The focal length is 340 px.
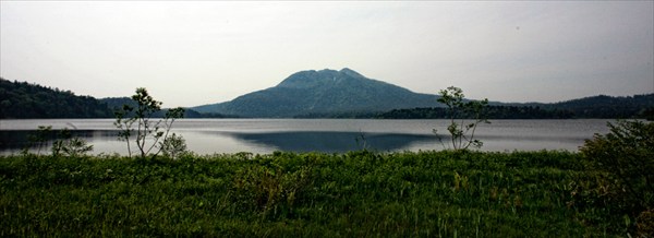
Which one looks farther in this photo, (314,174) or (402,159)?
(402,159)

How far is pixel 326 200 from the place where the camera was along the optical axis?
8039 mm

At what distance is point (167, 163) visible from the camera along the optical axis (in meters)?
12.2

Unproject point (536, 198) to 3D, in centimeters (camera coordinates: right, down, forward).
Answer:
(543, 205, 885)

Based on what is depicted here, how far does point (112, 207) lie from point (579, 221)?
372 inches

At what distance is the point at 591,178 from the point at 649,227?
2915mm

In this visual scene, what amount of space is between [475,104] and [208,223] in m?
17.6

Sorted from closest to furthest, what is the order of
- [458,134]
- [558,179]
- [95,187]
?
[95,187] < [558,179] < [458,134]

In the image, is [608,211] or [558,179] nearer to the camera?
[608,211]

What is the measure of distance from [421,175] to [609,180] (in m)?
4.63

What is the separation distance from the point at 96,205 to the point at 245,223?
10.8 ft

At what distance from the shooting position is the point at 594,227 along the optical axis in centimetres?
663

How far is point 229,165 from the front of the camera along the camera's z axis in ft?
40.1

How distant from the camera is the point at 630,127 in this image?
7121 millimetres

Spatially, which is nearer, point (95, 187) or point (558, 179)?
point (95, 187)

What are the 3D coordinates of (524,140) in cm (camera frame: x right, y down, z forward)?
(3928, 422, 6788)

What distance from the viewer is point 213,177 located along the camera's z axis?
10.4m

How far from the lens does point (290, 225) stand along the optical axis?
6.23 meters

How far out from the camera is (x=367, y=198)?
8414mm

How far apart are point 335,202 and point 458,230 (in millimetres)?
2829

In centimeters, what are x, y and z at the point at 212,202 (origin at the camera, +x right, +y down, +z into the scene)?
(-261, 189, 775)

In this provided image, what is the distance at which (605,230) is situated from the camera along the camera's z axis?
6383 millimetres

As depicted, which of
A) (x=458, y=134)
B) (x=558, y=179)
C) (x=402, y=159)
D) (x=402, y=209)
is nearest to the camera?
(x=402, y=209)
